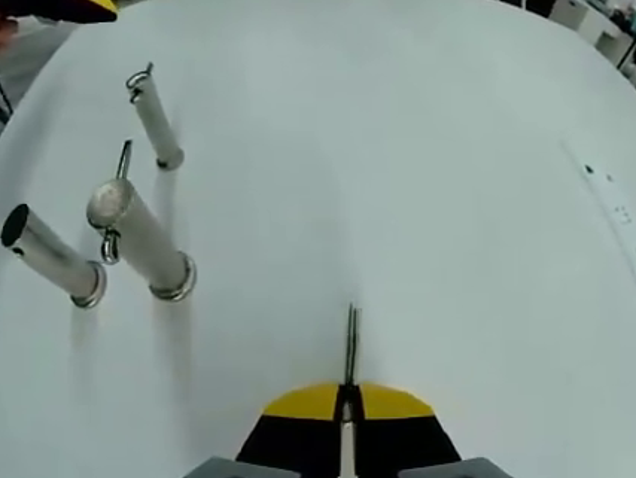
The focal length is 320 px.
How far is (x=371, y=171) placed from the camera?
0.18 metres

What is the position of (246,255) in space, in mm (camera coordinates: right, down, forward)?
(-35, 8, 151)

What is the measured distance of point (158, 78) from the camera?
225 mm

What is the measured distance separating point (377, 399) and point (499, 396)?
0.248 ft

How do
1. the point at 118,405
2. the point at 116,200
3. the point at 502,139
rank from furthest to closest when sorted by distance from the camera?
1. the point at 502,139
2. the point at 118,405
3. the point at 116,200

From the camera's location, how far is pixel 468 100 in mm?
229

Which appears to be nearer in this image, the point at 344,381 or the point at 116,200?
the point at 116,200

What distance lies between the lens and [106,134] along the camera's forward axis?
19.1 centimetres

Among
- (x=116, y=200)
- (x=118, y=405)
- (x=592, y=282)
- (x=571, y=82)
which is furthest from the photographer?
(x=571, y=82)

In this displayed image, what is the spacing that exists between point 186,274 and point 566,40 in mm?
809

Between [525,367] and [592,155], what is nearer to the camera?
[525,367]

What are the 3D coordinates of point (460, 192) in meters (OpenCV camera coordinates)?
(0.087, -0.029, 0.178)

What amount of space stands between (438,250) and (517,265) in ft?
0.17

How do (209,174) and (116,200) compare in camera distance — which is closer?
(116,200)

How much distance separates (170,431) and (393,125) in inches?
8.64

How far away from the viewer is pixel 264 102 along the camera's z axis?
208 mm

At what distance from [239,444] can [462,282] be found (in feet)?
0.43

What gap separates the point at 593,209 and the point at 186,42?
406mm

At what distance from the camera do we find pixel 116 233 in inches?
3.34

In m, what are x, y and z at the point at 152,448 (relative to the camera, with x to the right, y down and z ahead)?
(-0.075, 0.093, 0.104)

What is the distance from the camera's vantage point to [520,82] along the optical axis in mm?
263

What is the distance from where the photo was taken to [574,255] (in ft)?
0.53

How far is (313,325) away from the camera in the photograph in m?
0.14
